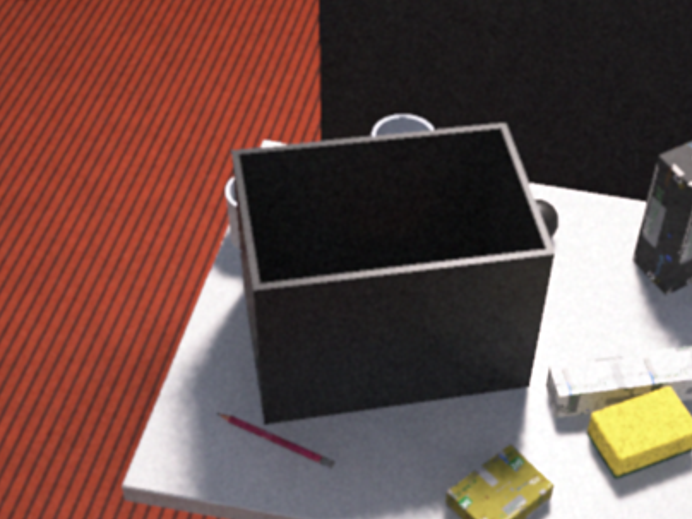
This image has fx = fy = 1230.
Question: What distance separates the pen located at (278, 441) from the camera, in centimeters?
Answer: approximately 132cm

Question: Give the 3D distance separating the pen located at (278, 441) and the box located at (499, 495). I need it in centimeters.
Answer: approximately 24cm

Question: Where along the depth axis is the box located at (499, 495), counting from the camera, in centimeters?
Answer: approximately 124cm

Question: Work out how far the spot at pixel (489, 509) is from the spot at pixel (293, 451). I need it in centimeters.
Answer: approximately 22cm

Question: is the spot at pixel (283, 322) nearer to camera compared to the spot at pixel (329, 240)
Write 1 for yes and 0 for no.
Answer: 1

